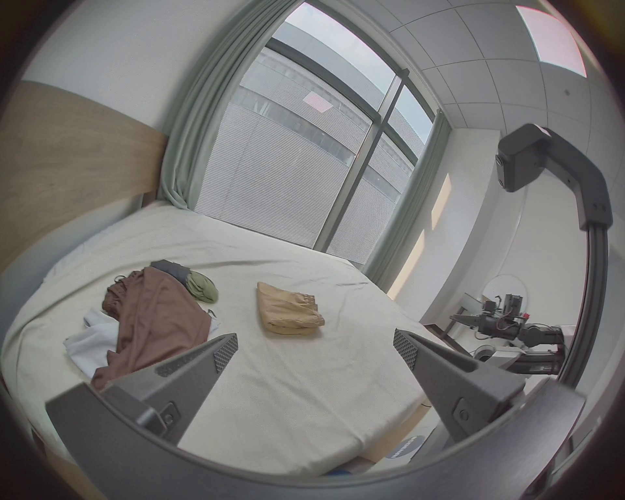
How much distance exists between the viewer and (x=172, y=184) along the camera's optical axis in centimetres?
91.6

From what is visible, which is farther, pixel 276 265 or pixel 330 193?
pixel 330 193

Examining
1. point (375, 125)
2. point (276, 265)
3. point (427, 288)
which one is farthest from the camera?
point (427, 288)

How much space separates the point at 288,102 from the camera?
46.67 inches

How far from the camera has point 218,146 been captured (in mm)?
1113

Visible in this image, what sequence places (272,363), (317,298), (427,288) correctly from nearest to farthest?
(272,363), (317,298), (427,288)

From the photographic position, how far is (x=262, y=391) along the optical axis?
309mm

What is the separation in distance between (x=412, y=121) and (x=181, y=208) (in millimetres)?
2839

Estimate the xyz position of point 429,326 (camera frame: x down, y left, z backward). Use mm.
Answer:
(1128, -1743, -2065)

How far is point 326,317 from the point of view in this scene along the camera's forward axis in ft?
2.355

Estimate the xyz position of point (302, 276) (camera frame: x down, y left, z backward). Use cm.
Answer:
(15.5, 6.0, -101.3)

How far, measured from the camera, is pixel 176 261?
55.3 cm

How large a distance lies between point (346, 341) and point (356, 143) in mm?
1859

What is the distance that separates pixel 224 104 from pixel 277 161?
2.122 feet

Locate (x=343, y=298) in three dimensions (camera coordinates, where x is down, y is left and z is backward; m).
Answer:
(0.284, -0.184, -0.961)

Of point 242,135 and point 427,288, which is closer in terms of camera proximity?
point 242,135

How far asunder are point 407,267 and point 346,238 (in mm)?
1014

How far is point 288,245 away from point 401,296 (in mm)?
1692

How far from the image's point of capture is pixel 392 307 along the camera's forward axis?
3.852 feet

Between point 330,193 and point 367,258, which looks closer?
point 330,193

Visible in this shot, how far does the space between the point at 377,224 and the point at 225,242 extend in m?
1.772

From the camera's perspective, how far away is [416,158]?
200.0 cm

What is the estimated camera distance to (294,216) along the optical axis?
1.674 m
